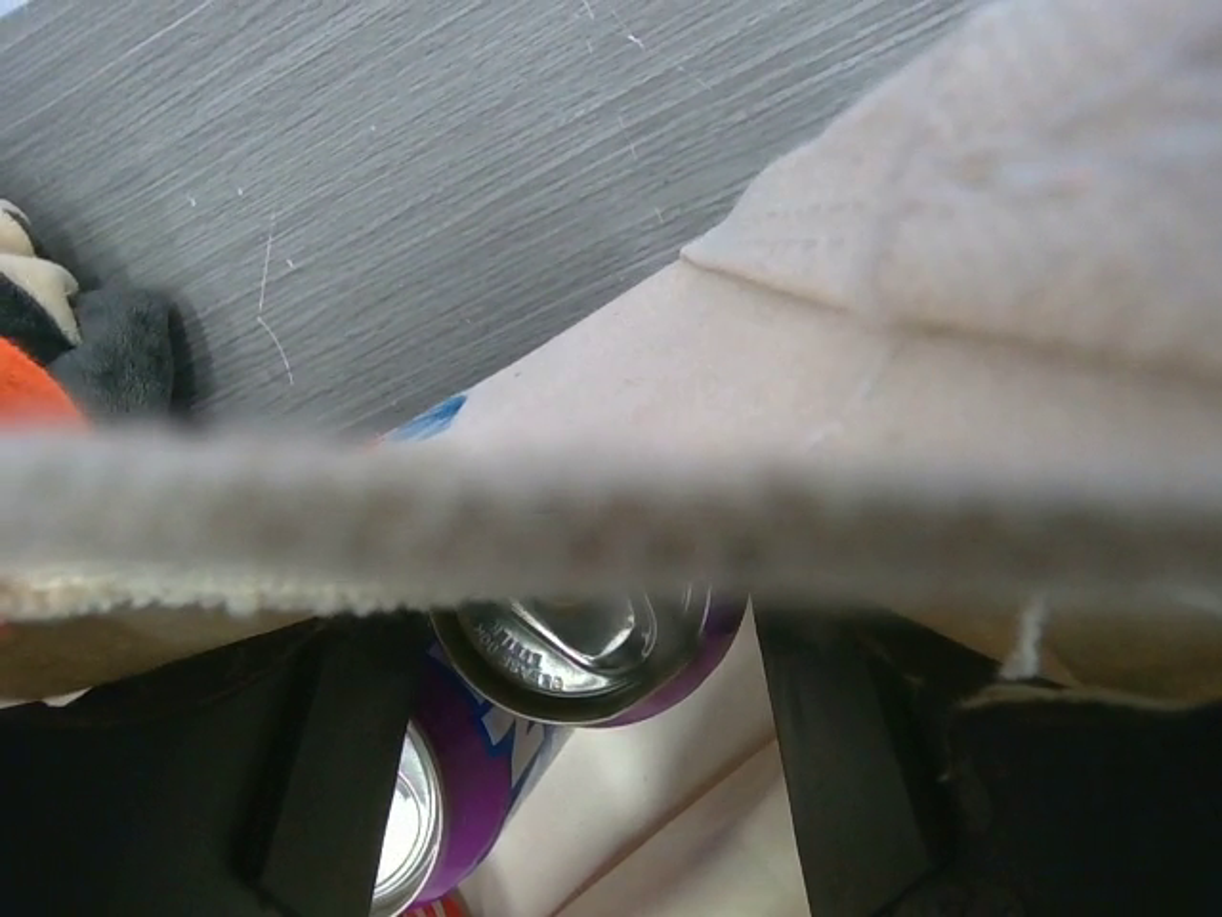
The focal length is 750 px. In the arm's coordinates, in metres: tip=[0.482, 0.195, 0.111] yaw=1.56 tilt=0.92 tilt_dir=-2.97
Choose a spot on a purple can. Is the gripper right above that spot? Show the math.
Purple can: at (573, 661)
Going straight down, the gripper lands at: (665, 528)
Gap right in the picture ≈ 0.002 m
Gap up in the picture ≈ -0.016 m
Picture right, in the arm's axes = (cos(yaw), sin(yaw)) = (cos(1.56), sin(1.56)) = (0.011, 1.000)
Picture up, in the arm's axes = (-sin(yaw), cos(yaw)) = (-1.000, 0.011)
Move = gap right · picture right + gap up · picture up = 0.002 · (0.011, 1.000) + (-0.016) · (-1.000, 0.011) = (0.016, 0.002) m
New position = tip + move = (0.482, 0.195) + (0.016, 0.002) = (0.498, 0.197) m
Distance to move = √(0.016² + 0.002²) = 0.016 m
Lined up (within 0.02 m)? 0.016 < 0.02, so yes
